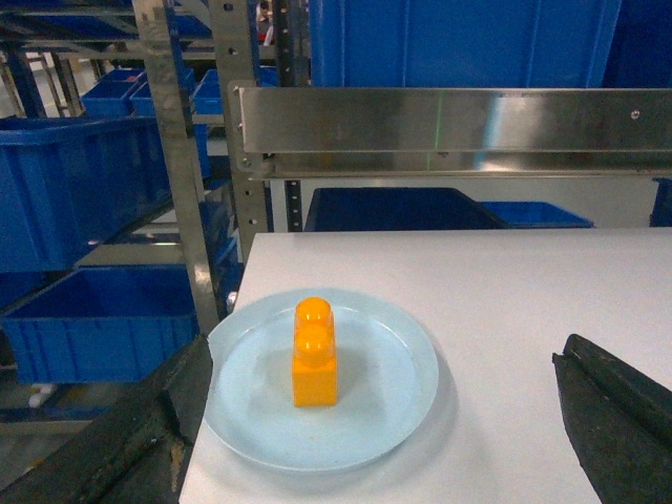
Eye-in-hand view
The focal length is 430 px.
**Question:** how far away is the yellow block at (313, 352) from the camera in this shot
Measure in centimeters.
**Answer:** 28.3 cm, roughly.

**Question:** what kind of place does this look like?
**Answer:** a workshop or storage area

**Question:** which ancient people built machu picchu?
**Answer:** the inca built machu picchu in the 15th century.

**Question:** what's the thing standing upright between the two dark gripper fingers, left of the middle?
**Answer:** it's a small orange-yellow piece with a blocky base and a rounded top.

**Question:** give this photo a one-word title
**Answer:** workstation

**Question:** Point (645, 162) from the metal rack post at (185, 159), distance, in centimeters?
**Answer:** About 58.6 cm.

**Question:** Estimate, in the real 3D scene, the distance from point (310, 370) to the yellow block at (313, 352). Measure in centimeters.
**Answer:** Estimated: 1.3 cm.

